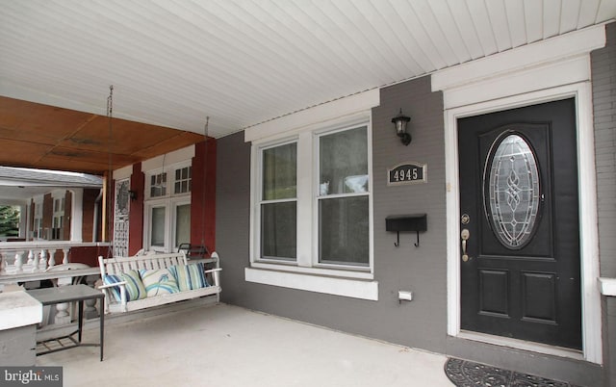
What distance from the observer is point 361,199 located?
4047mm

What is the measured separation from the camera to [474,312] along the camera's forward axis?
3.16 metres

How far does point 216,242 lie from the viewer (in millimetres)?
5684

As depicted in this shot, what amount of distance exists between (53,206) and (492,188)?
1471 cm

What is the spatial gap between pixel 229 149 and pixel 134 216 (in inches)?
147

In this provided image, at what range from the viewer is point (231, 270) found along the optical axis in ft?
17.5

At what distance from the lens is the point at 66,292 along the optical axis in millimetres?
3045

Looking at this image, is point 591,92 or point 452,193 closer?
point 591,92

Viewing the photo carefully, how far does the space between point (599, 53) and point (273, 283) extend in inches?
159

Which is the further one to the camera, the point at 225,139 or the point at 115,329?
the point at 225,139

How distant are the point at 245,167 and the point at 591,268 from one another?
4176mm

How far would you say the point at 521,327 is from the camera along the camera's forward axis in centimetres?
294

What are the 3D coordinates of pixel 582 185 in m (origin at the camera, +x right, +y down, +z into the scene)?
(2.10, -0.06, 2.67)

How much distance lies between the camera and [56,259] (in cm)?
904

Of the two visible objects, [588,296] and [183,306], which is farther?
[183,306]

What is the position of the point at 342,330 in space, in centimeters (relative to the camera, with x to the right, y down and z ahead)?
(38, 154, 393)

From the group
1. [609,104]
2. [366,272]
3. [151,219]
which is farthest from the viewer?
[151,219]

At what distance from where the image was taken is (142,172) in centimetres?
785

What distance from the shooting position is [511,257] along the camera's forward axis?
9.87 feet

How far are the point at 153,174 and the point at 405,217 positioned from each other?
612 centimetres

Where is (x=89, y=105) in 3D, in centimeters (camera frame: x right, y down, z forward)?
(-269, -108, 429)

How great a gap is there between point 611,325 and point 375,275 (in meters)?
1.89

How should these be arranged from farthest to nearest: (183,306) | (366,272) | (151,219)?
(151,219) → (183,306) → (366,272)
